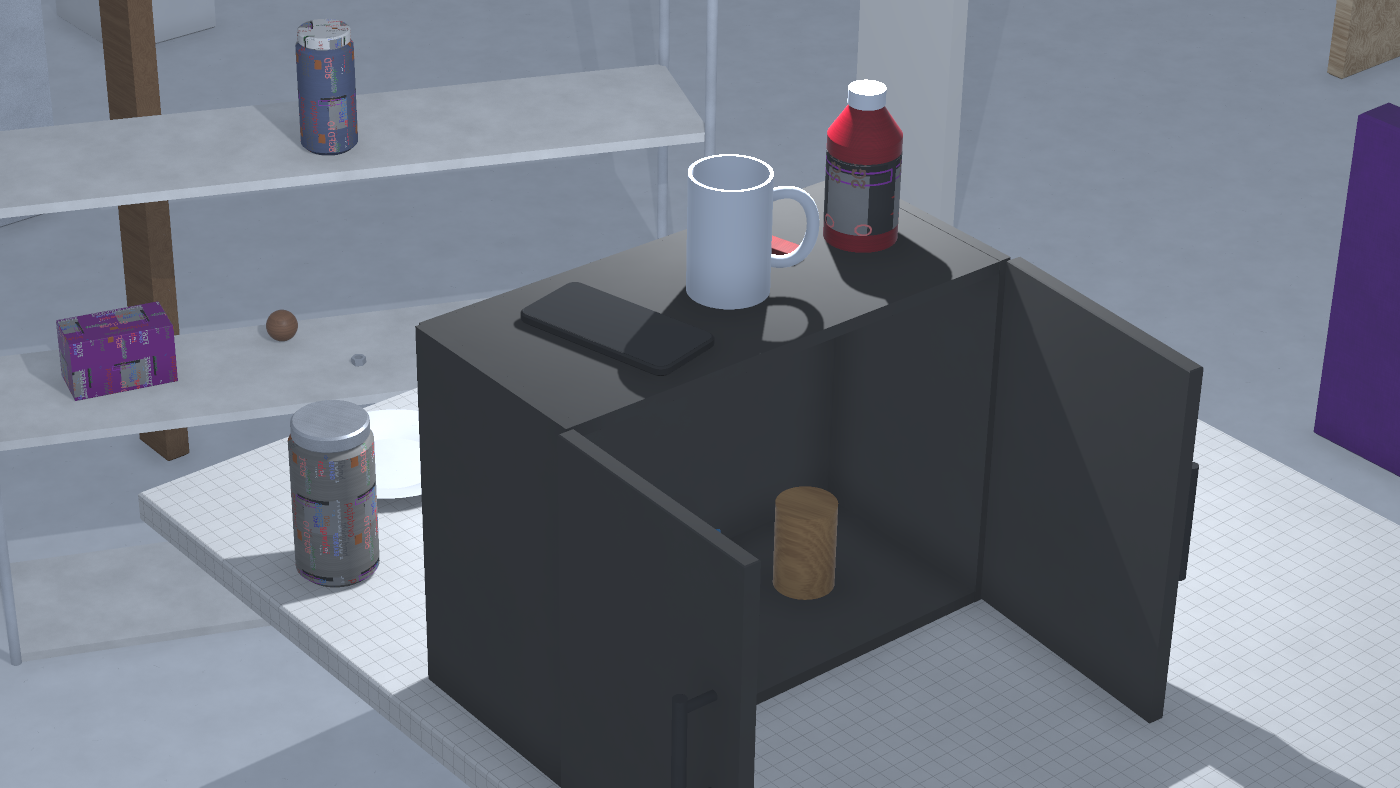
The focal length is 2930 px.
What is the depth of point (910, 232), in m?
2.368
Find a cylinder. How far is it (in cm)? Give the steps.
Position in the image: (805, 542)
Opposite edges: (803, 599), (807, 486)
Size in pixels = sqrt((807 - 803)^2 + (599 - 486)^2) = 113 px
Physical size: about 9.5 cm
Distance from the camera = focal length * physical size / size in pixels = 2930 * 9.5 / 113 = 246.3 cm
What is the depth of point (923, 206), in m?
4.565
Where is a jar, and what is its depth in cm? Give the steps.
Position in the image: (333, 493)
Opposite edges: (329, 400), (337, 586)
Size in pixels = sqrt((337 - 329)^2 + (586 - 400)^2) = 186 px
Physical size: about 15.9 cm
Distance from the camera = focal length * physical size / size in pixels = 2930 * 15.9 / 186 = 250.5 cm
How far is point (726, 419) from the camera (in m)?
2.485
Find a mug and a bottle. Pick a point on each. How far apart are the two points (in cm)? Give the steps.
Mug: pixel (737, 230), depth: about 221.7 cm
Bottle: pixel (863, 173), depth: about 230.0 cm
Difference in the image plane: about 11.2 cm
Depth difference = 230.0 - 221.7 = 8.3 cm
Total distance = sqrt(difference in the image plane^2 + depth difference^2) = sqrt(11.2^2 + 8.3^2) = 13.9 cm
